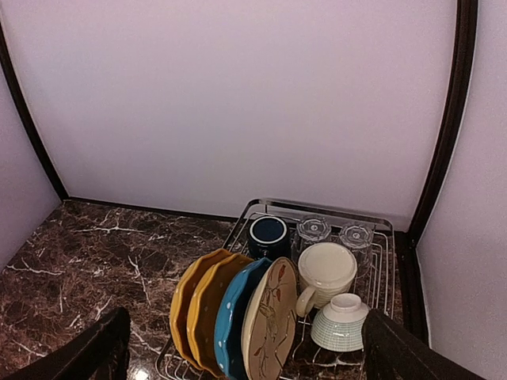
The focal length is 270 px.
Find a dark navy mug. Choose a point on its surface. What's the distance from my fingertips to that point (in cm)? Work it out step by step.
Where the fingertips would meet: at (246, 328), depth ≈ 9.4 cm
Dark navy mug: at (268, 233), depth ≈ 50.3 cm
Forward = object depth − fingertip depth = 50.3 − 9.4 = 40.9 cm
Right of the fingertips ≈ 4.1 cm
Down from the fingertips ≈ 2.9 cm
Total distance = √(forward² + right² + down²) = √(40.9² + 4.1² + 2.9²) = 41.2 cm
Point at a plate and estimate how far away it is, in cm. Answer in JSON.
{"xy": [242, 286], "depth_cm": 31.5}
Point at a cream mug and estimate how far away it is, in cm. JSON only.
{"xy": [326, 264], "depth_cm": 43.1}
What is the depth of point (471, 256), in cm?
33.2
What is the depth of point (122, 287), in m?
0.559
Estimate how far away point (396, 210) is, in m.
0.589
